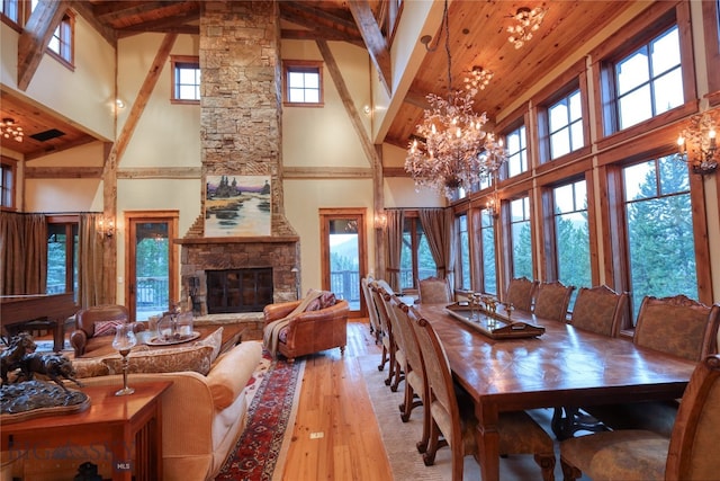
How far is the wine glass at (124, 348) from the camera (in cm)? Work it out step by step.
Endpoints: (124, 322), (124, 395)
True size ≈ 39.1 cm
Size in the image = 395 - 322 = 73 px
Focal length ≈ 330 px
Depth = focal length * true size / size in the image = 330 * 39.1 / 73 = 176.8 cm
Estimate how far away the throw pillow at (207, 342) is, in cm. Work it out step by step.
Endpoints: (199, 345), (220, 326)
True size ≈ 22.3 cm
Size in the image = sqrt((220 - 199)^2 + (345 - 326)^2) = 28 px
Depth = focal length * true size / size in the image = 330 * 22.3 / 28 = 262.8 cm
